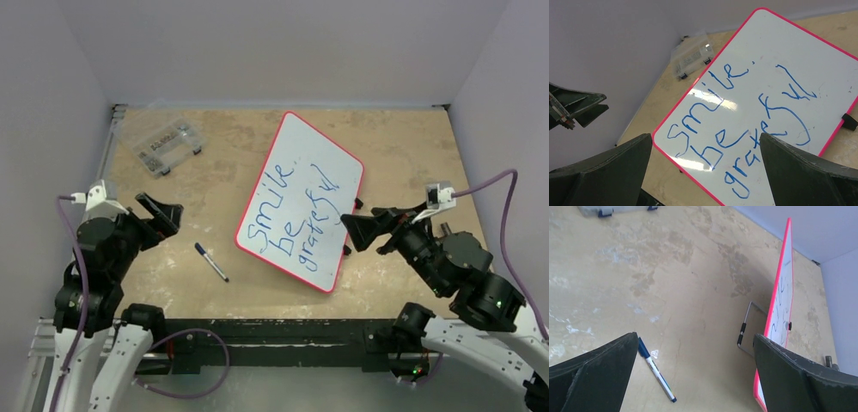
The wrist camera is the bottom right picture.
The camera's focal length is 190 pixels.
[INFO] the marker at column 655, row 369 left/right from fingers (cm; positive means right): -8.5
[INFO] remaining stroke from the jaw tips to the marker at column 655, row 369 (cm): 7.3
